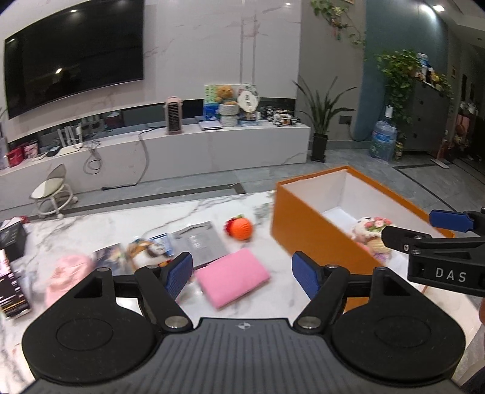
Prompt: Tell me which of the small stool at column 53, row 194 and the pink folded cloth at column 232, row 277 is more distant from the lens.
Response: small stool

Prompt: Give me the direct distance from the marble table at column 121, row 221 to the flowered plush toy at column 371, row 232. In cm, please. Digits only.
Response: 52.2

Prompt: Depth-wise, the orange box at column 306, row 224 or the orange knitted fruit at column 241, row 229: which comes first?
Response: orange box

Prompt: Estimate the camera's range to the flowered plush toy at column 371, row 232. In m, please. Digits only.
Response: 0.358

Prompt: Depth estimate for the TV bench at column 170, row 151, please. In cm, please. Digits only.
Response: 140.6

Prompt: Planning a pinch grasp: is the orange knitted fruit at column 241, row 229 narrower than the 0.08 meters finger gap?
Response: yes

